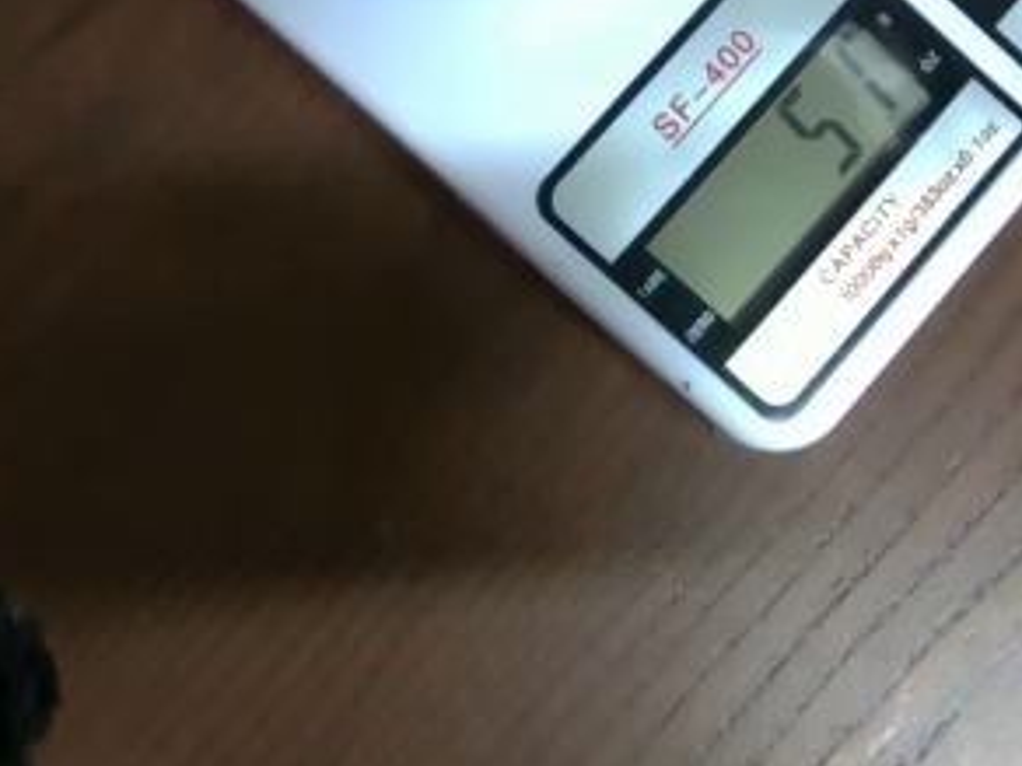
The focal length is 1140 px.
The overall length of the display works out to 51 millimetres.
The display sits 182 millimetres from the camera.
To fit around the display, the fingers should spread 18 millimetres.
